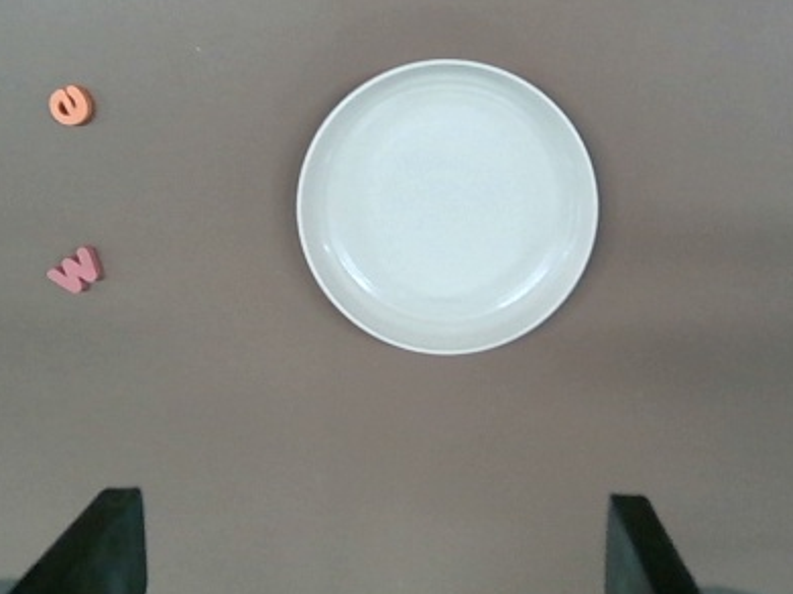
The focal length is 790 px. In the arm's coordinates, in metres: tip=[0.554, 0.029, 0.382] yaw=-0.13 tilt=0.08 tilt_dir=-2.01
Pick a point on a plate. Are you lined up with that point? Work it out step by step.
Plate: at (450, 182)
Where the gripper would land: (425, 206)
Offset right in the picture ≈ 0.016 m
Offset up in the picture ≈ 0.016 m
Picture right, in the arm's axes = (cos(yaw), sin(yaw)) = (cos(-0.13), sin(-0.13)) = (0.992, -0.130)
Picture up, in the arm's axes = (-sin(yaw), cos(yaw)) = (0.130, 0.992)
Move = offset right · picture right + offset up · picture up = 0.016 · (0.992, -0.130) + 0.016 · (0.130, 0.992) = (0.018, 0.014) m
Goal = tip + move = (0.554, 0.029) + (0.018, 0.014) = (0.572, 0.043) m
Length of the move = √(0.018² + 0.014²) = 0.023 m
Lined up (within 0.02 m)? 0.023 ≥ 0.02, so no
